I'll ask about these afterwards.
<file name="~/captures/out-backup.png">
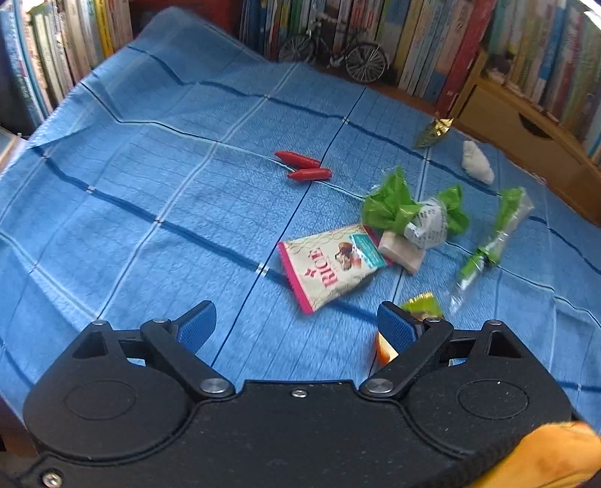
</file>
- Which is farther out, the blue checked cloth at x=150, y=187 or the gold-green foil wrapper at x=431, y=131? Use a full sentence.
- Seen from the camera, of the blue checked cloth at x=150, y=187 and the gold-green foil wrapper at x=431, y=131 the further one is the gold-green foil wrapper.
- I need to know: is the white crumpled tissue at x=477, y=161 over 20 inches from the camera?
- No.
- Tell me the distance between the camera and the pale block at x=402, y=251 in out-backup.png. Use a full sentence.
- The range from the camera to the pale block at x=402, y=251 in out-backup.png is 8.9 inches.
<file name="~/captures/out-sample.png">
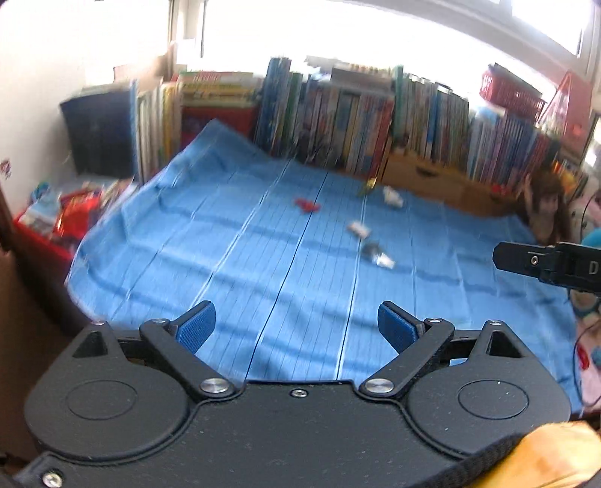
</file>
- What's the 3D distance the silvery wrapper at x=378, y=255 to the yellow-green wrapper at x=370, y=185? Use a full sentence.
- The straight-line distance between the silvery wrapper at x=378, y=255 and the yellow-green wrapper at x=370, y=185 is 9.3 inches.
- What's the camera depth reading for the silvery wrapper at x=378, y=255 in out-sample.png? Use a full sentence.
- The depth of the silvery wrapper at x=378, y=255 in out-sample.png is 20.0 inches.
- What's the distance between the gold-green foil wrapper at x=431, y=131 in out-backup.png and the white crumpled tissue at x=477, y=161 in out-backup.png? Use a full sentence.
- Taking depth into account, the gold-green foil wrapper at x=431, y=131 in out-backup.png and the white crumpled tissue at x=477, y=161 in out-backup.png are 2.8 inches apart.
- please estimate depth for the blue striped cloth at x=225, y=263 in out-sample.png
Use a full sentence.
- The blue striped cloth at x=225, y=263 in out-sample.png sits 17.8 inches from the camera.
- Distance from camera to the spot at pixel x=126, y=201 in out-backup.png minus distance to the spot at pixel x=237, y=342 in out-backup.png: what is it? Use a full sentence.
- Measured from the camera, the spot at pixel x=126, y=201 in out-backup.png sits behind the spot at pixel x=237, y=342 in out-backup.png by 1.8 inches.
